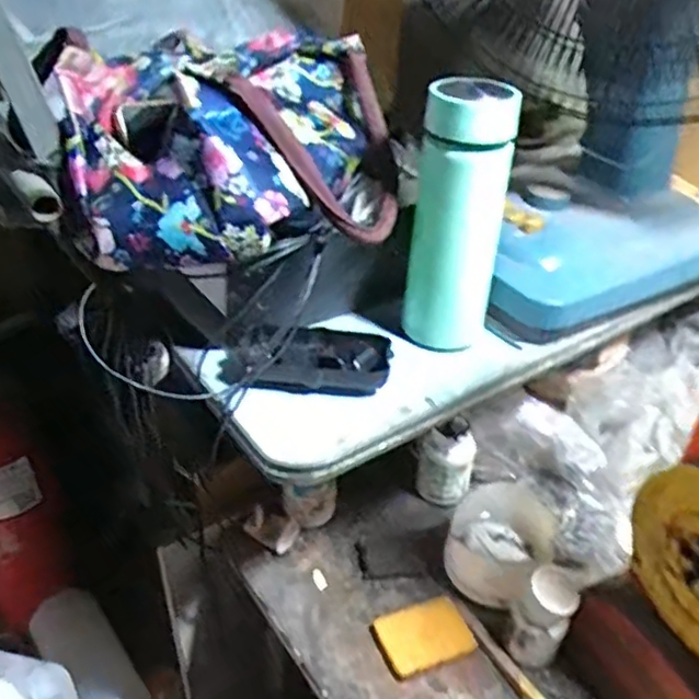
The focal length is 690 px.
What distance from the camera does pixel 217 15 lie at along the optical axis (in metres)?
0.643

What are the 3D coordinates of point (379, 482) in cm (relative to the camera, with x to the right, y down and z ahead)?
(3.0, 13.3, 69.1)

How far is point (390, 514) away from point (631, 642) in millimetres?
240

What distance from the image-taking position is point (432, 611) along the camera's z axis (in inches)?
22.71

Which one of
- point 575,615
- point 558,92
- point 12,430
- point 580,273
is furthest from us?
point 558,92

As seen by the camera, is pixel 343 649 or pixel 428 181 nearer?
pixel 428 181

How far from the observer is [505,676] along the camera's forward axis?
21.13 inches

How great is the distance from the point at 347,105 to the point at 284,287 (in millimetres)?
156

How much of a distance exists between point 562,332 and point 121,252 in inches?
13.72

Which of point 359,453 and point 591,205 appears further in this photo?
point 591,205

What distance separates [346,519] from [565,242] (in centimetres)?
32.1

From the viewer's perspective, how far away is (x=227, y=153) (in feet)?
1.354

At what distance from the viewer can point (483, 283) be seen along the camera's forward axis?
55.1 centimetres

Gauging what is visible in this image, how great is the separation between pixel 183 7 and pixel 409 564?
0.534m

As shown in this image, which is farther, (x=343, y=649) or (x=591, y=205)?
(x=591, y=205)

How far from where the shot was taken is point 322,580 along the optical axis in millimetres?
598

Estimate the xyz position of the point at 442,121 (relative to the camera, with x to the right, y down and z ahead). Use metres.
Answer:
(0.063, -0.155, 0.470)

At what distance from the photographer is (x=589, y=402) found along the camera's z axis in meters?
0.683

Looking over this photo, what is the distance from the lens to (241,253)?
0.431 m

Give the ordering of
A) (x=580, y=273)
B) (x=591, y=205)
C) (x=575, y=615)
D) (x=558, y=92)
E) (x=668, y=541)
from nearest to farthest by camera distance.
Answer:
(x=668, y=541) < (x=575, y=615) < (x=580, y=273) < (x=591, y=205) < (x=558, y=92)

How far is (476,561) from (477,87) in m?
0.377

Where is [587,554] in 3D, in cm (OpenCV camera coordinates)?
(21.7, 18.7, 63.2)

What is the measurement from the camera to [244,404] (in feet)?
1.605
